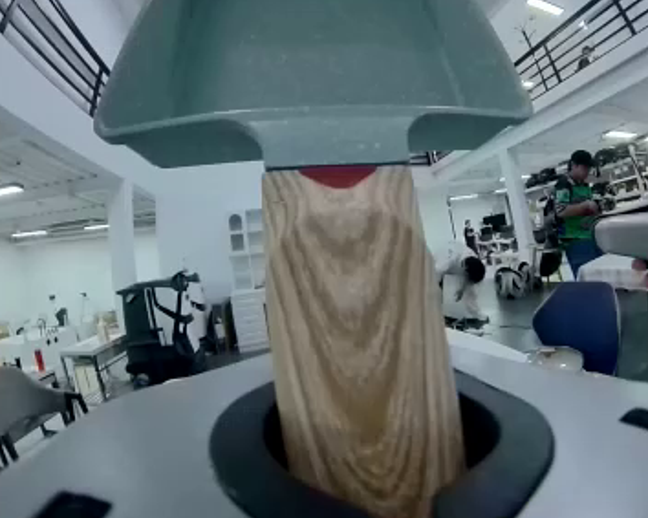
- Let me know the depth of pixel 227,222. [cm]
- around 385.8 cm
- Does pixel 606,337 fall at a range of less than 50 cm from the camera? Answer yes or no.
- no
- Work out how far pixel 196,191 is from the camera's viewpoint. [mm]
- around 3872 mm
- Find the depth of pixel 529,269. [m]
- around 3.453 m
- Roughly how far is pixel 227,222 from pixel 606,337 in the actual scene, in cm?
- around 403.7 cm
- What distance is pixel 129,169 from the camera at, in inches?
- around 122.5 in
